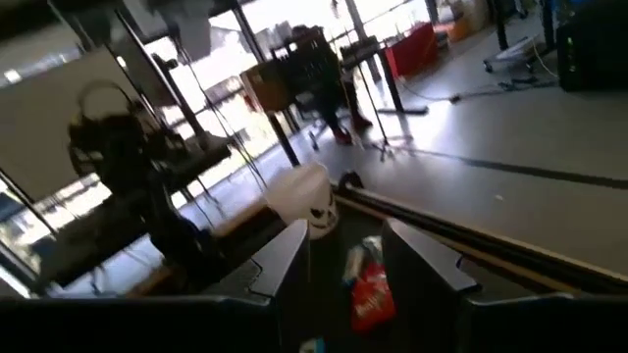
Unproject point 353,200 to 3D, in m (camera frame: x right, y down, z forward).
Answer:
(0.079, 0.058, 0.761)

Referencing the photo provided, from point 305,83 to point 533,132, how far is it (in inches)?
68.39

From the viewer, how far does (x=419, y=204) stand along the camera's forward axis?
208.9 centimetres

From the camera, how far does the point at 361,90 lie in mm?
3761

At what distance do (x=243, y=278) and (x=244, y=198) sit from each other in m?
3.182

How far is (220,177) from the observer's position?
149.39 inches

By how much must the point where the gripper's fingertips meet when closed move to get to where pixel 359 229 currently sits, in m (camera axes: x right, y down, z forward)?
(0.070, 0.092, 0.547)

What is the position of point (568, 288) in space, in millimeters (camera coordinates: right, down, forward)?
(306, 139, 389)

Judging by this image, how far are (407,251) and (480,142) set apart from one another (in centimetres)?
263.9

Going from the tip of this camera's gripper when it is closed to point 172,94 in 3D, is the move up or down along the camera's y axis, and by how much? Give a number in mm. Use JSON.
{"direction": "up", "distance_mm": 367}

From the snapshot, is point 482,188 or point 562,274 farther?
point 482,188

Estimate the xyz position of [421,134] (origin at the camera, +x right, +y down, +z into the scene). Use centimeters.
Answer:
(93.2, -38.4, 293.8)

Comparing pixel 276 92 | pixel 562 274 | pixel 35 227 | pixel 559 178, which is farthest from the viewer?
pixel 35 227

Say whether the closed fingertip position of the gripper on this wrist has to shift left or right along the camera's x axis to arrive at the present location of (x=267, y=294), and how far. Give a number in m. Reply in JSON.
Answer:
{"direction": "left", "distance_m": 0.020}

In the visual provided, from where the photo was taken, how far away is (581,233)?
1.425 meters

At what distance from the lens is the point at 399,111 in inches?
144.30

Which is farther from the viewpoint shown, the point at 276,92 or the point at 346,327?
the point at 276,92

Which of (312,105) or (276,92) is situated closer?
(276,92)

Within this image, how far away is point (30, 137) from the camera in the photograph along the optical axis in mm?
2551

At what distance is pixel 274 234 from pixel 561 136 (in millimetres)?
2179

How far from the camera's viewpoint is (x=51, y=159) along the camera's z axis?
263.9cm

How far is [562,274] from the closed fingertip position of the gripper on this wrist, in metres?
0.430

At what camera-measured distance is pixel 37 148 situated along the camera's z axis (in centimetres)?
258.0

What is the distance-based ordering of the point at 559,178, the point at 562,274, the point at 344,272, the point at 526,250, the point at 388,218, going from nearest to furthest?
1. the point at 562,274
2. the point at 526,250
3. the point at 344,272
4. the point at 388,218
5. the point at 559,178

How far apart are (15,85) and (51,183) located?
2.650 ft

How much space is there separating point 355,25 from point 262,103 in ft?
8.512

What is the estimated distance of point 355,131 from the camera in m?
3.608
